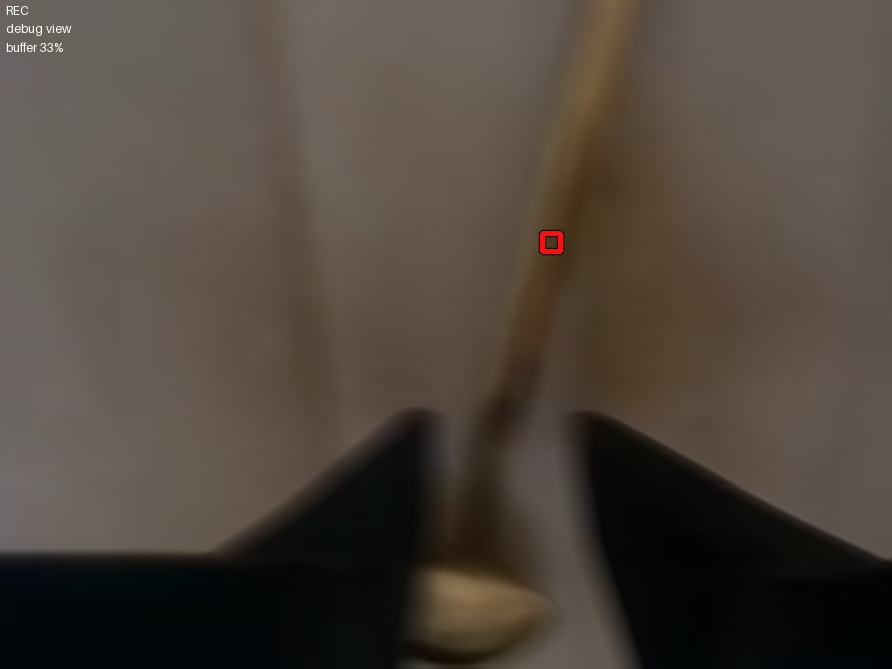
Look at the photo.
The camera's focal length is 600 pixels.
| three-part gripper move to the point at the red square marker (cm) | right 0.6, up 3.5 and forward 0.9 |
